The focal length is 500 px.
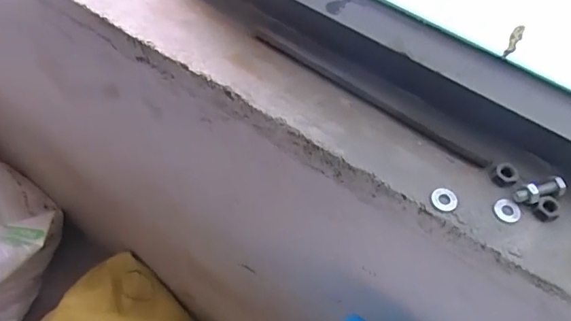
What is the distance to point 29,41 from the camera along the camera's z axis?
581 mm

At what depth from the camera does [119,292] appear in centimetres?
107.3

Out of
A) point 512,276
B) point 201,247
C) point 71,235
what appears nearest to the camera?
point 512,276

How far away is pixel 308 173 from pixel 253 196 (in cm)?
12.1

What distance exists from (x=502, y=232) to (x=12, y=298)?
1173mm

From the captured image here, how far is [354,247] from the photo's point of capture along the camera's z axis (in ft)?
1.505

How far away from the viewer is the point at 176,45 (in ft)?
1.392

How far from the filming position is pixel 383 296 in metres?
0.495

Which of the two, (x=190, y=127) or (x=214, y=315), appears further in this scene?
(x=214, y=315)

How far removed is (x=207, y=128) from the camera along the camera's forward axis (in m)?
0.468

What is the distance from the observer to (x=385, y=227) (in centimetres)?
39.7

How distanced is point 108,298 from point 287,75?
839 millimetres

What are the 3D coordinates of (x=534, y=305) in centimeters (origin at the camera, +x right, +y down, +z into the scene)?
(17.7, 10.3, 35.4)

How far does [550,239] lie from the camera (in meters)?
0.346

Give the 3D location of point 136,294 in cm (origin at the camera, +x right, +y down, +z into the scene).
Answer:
(-32.2, 28.9, 107.4)

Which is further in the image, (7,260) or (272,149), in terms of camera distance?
(7,260)

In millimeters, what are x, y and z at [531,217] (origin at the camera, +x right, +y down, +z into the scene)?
(175, 41, 354)

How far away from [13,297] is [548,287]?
119.1 centimetres

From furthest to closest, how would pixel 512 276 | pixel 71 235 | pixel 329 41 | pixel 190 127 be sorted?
pixel 71 235 > pixel 190 127 > pixel 329 41 > pixel 512 276

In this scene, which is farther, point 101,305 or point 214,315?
point 101,305

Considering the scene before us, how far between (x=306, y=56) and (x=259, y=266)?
0.334m

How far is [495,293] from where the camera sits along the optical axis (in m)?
0.374

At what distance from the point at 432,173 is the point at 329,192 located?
0.282 feet
